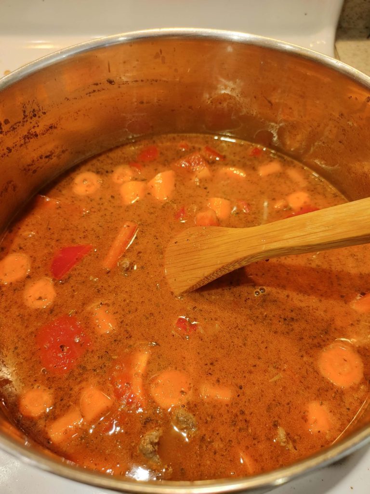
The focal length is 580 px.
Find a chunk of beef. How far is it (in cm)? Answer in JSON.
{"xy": [150, 446], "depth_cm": 31.2}
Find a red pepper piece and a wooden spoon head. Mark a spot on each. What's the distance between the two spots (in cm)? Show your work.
Red pepper piece: at (61, 344), depth ~ 35.3 cm
Wooden spoon head: at (195, 258), depth ~ 35.9 cm
Gap across the image ~ 9.7 cm
Depth gap = 35.9 - 35.3 = 0.6 cm
Straight-line distance = sqrt(gap across the image**2 + depth gap**2) = sqrt(9.7**2 + 0.6**2) = 9.7 cm
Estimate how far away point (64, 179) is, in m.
0.437
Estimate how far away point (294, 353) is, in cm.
35.2
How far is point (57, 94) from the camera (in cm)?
39.6
